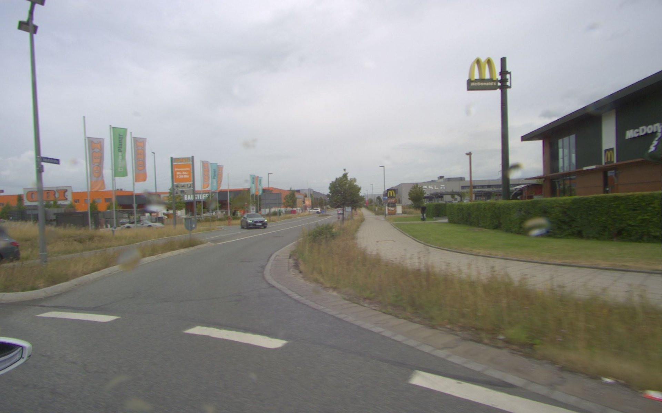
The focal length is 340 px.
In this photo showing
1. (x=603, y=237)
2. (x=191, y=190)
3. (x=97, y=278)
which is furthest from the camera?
(x=191, y=190)

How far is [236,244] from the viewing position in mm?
17448

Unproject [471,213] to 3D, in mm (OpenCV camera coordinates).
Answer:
(9190, 65, 22133)

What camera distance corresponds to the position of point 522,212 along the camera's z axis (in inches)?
578

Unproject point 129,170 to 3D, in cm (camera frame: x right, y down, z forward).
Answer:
(-1900, -387, 3181)

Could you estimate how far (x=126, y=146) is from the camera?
31765 mm

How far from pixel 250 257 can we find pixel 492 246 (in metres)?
8.62

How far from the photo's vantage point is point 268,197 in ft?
191

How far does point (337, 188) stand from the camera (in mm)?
31811

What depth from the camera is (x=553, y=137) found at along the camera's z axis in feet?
129

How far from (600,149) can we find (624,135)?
124 inches

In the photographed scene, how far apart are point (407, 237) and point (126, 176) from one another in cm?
2768

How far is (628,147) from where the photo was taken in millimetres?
27642

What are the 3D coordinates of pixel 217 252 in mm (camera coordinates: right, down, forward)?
(-4856, 1624, 14401)

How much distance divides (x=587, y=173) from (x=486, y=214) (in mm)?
21871

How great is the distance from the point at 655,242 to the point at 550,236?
315 centimetres

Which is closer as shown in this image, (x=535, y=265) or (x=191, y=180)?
(x=535, y=265)

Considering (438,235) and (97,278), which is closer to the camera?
(97,278)

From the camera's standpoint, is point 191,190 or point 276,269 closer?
point 276,269

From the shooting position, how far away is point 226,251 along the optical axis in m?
14.9

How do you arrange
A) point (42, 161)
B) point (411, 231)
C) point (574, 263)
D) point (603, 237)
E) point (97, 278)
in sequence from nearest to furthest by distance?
point (574, 263) < point (97, 278) < point (42, 161) < point (603, 237) < point (411, 231)

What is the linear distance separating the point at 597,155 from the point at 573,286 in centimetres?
3333

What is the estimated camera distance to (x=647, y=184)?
2583 centimetres
